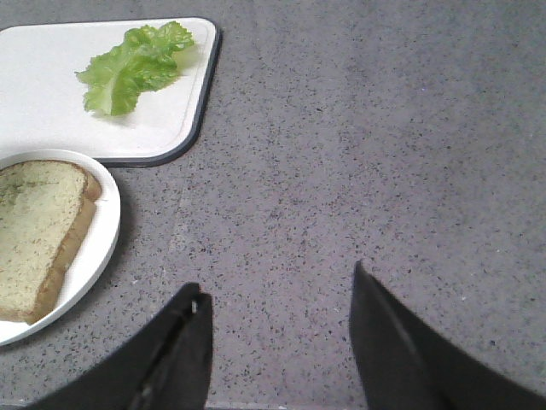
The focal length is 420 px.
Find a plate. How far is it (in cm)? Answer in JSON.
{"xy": [97, 247], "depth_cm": 33.3}
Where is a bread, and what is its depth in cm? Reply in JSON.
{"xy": [48, 196], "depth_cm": 35.1}
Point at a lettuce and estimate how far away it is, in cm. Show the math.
Location: (139, 66)
Opposite edges: (84, 103), (187, 30)
Size in pixels = √((187 − 84)² + (103 − 30)²) = 126 px
Actual size ≈ 14.0 cm
Depth = focal length × actual size / size in pixels = 420 × 14.0 / 126 = 46.7 cm
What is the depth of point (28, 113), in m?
0.45
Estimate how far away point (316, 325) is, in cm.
29.1
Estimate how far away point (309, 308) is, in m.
0.30
